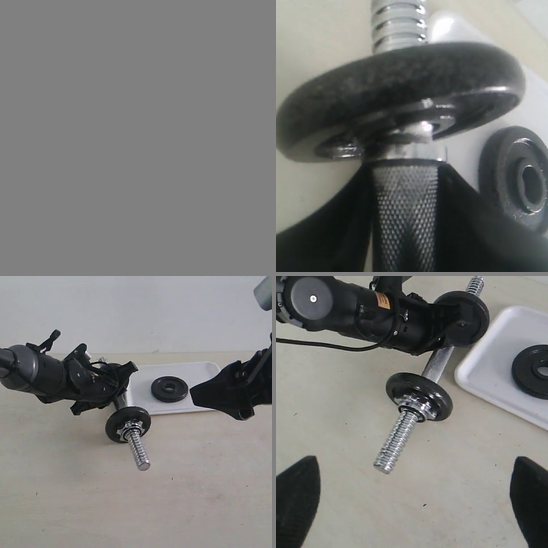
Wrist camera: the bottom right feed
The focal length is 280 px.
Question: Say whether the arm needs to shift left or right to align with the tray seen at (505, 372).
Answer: right

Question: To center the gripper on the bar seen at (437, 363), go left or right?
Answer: right

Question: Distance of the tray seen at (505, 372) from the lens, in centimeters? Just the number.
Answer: 43.3

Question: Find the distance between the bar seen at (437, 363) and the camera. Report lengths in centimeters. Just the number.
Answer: 37.5

